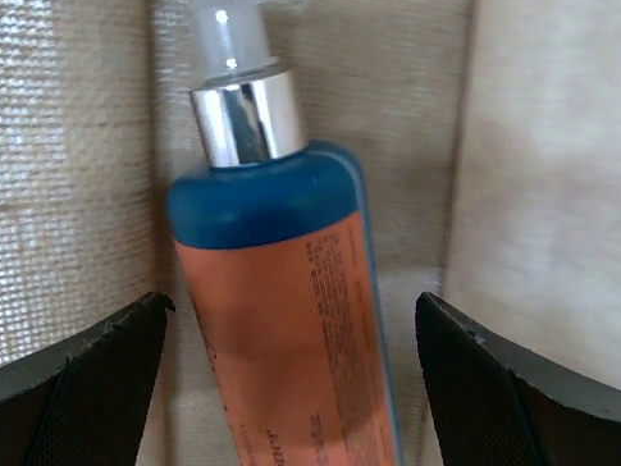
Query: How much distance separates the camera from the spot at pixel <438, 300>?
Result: Close to 136 millimeters.
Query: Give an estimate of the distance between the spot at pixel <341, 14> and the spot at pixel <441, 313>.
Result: Best guess: 92 millimeters.
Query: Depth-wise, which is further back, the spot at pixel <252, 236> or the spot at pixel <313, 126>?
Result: The spot at pixel <313, 126> lies farther out.
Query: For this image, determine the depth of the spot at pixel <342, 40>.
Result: It's 153 millimeters away.
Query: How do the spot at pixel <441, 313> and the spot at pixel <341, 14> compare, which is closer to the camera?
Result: The spot at pixel <441, 313>.
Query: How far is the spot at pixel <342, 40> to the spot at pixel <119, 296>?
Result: I get 104 millimeters.
